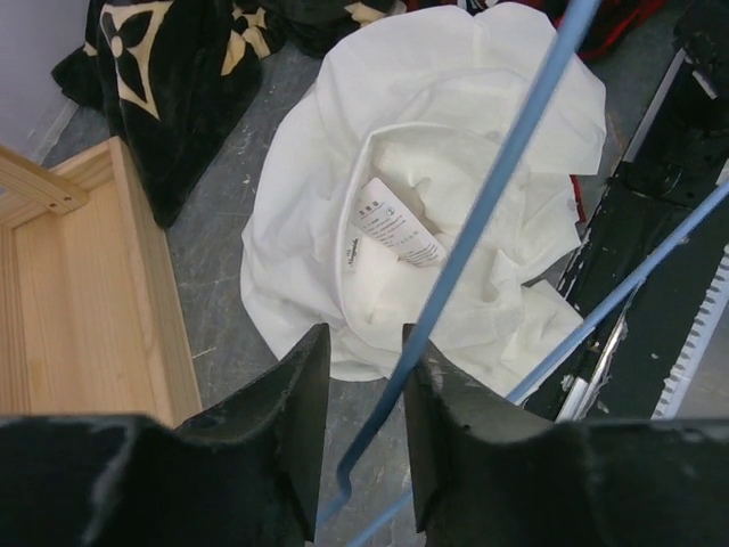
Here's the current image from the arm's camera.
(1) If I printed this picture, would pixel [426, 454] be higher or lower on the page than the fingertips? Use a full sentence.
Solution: In the picture, pixel [426, 454] appears lower than the fingertips.
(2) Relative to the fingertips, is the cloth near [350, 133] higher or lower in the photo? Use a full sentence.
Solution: The cloth near [350, 133] is higher in the photo.
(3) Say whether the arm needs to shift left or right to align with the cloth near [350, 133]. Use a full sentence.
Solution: Compared with the jaws, the cloth near [350, 133] is off to the left.
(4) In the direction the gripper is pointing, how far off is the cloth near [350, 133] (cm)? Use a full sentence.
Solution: Projected onto the approach axis, the distance from the fingertips to the cloth near [350, 133] comes to 30 centimeters.
